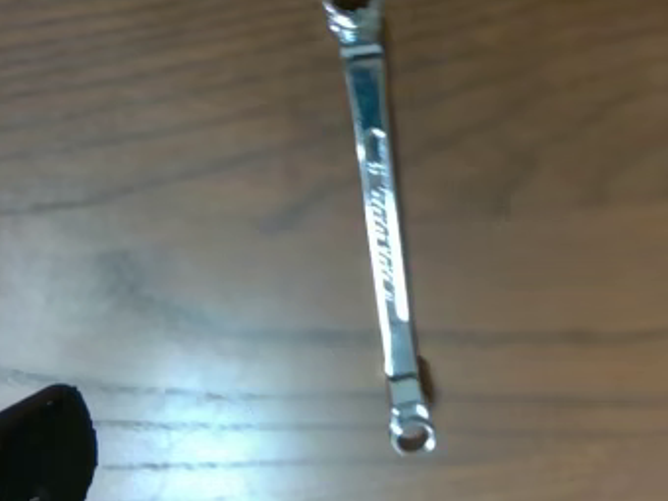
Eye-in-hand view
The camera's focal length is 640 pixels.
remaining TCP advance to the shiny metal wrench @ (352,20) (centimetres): 12.4
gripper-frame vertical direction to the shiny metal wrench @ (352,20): up
